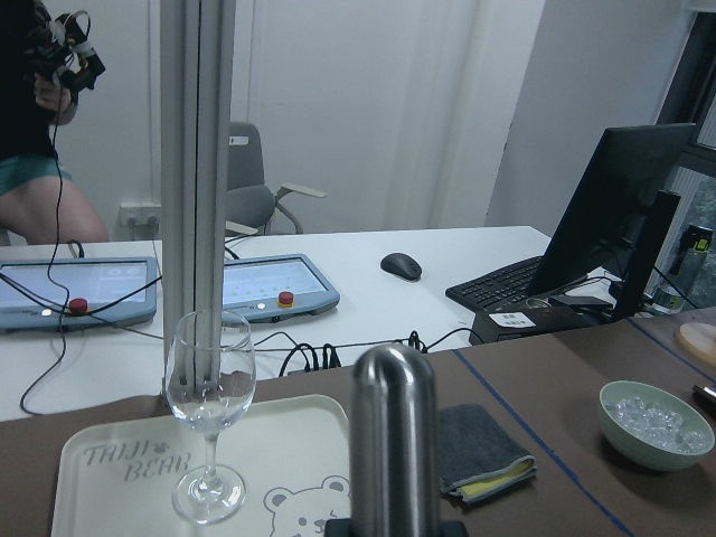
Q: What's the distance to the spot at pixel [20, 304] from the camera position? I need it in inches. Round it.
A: 35 in
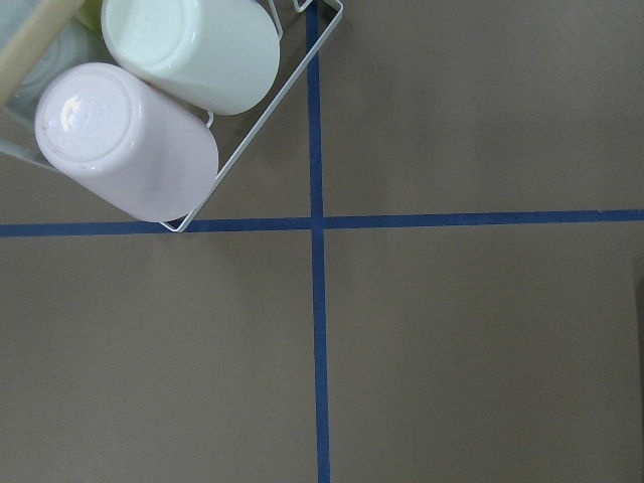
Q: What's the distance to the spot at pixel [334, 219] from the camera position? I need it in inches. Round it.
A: 15 in
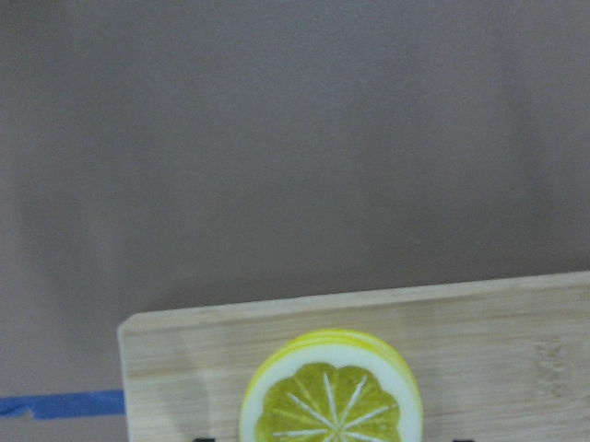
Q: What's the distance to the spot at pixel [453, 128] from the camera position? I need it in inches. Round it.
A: 7 in
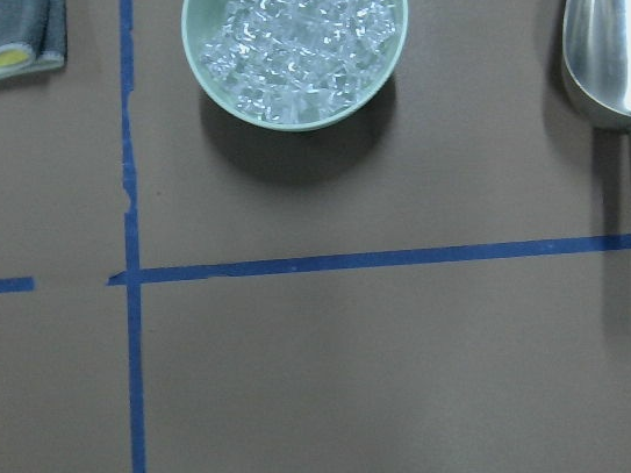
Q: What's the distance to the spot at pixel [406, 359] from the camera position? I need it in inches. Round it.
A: 14 in
